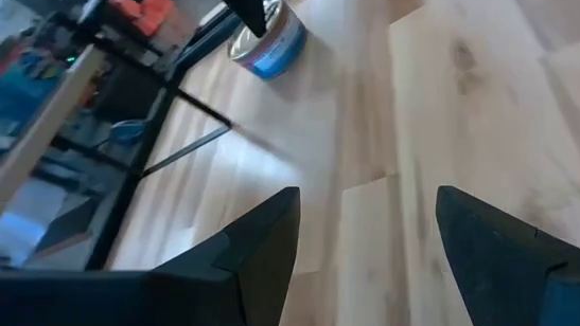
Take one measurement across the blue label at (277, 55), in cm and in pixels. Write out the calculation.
Physical span ≈ 7.2 cm
Endpoints: (262, 76), (301, 23)
Span in pixels = √((301 - 262)² + (76 - 23)²) = 66 px
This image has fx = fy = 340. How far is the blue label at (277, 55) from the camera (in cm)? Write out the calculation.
Distance from the camera = focal length · physical span / span in pixels = 340 · 7.2 / 66 = 37.1 cm
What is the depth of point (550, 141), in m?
0.160
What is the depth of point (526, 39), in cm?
19.7
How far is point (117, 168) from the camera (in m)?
0.491
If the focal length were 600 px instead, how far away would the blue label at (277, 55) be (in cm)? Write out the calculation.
Distance from the camera = focal length · physical span / span in pixels = 600 · 7.2 / 66 = 65.5 cm
